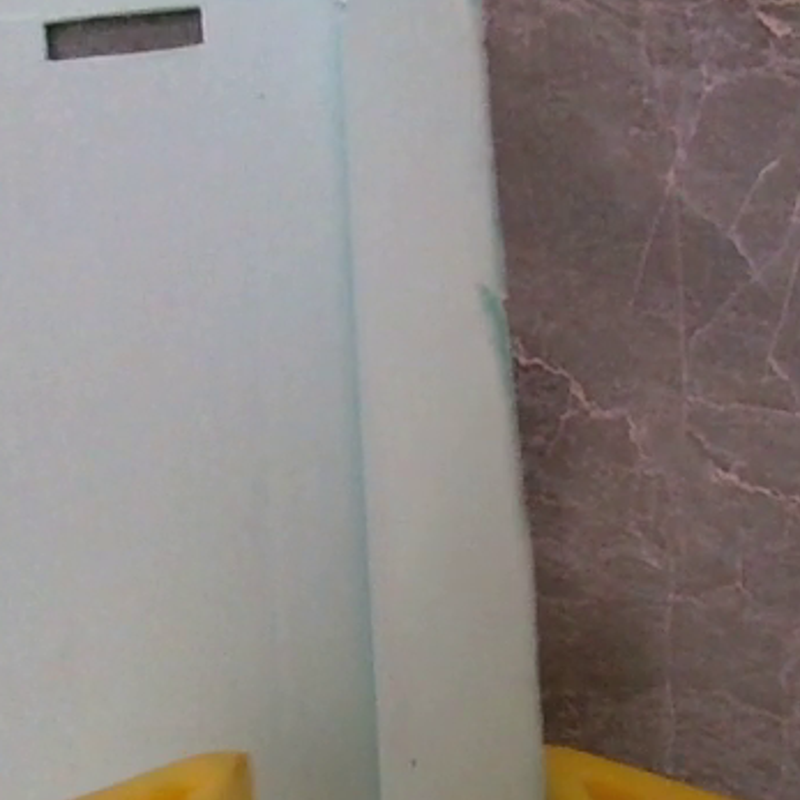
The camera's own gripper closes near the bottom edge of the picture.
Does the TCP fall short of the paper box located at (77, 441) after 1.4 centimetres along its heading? Yes
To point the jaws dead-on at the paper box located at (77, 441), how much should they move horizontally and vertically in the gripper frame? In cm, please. Left by 3.8 centimetres, up by 2.4 centimetres
